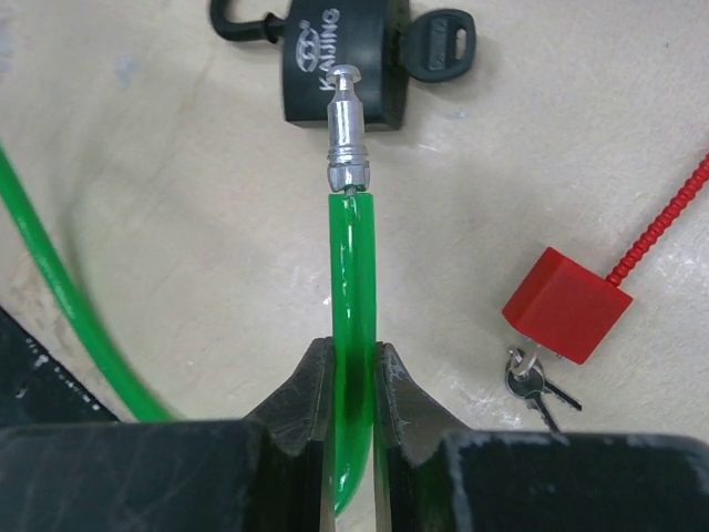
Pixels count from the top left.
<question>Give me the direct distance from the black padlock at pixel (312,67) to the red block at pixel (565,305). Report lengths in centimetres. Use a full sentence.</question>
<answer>The estimated distance from the red block at pixel (565,305) to the black padlock at pixel (312,67) is 13.2 cm.</answer>
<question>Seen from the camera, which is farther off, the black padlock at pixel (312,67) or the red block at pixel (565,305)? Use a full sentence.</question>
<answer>When the black padlock at pixel (312,67) and the red block at pixel (565,305) are compared by camera distance, the farther is the black padlock.</answer>
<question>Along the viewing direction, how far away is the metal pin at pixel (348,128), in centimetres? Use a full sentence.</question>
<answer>The metal pin at pixel (348,128) appears at a camera distance of 12.6 cm.</answer>
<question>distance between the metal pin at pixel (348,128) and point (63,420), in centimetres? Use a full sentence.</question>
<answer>Measured point to point, the metal pin at pixel (348,128) and point (63,420) are 28.3 cm apart.</answer>
